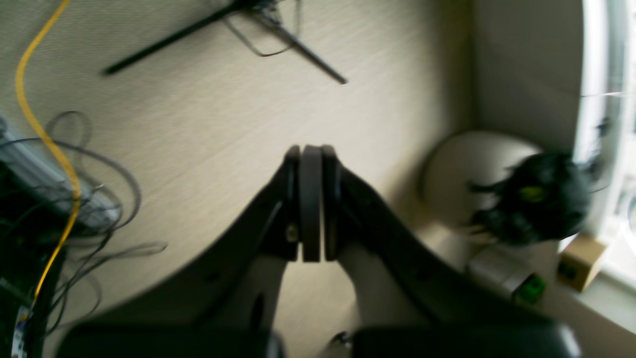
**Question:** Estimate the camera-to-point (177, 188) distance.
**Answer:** 35.4 centimetres

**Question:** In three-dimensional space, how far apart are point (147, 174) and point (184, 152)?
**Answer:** 5.0 centimetres

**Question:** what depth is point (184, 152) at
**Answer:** 34.3 centimetres

